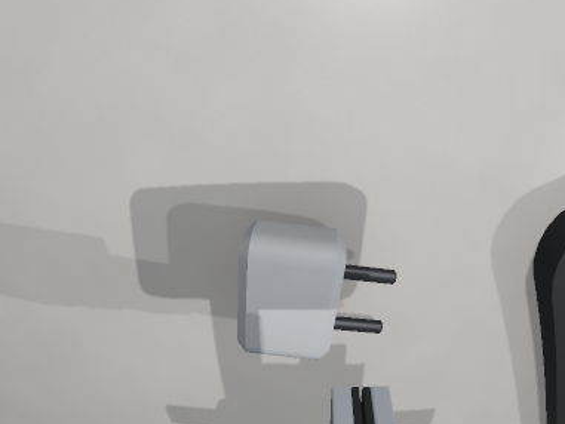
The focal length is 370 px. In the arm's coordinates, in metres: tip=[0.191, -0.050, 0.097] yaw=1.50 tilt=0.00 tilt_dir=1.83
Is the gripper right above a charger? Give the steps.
Charger: pixel (295, 289)
Spot straight below the gripper: (347, 314)
Error right in the image ≈ -0.017 m
Error up in the image ≈ 0.023 m
Image right, in the arm's axes = (cos(yaw), sin(yaw)) = (cos(1.50), sin(1.50)) = (0.071, 0.997)
Image up, in the arm's axes = (-sin(yaw), cos(yaw)) = (-0.997, 0.071)
Move = error right · image right + error up · image up = -0.017 · (0.071, 0.997) + 0.023 · (-0.997, 0.071) = (-0.024, -0.015) m
Target = tip + move = (0.191, -0.050) + (-0.024, -0.015) = (0.167, -0.065) m
Distance to move = √((-0.024)² + (-0.015)²) = 0.028 m
Lined up (within 0.02 m)? 0.028 ≥ 0.02, so no
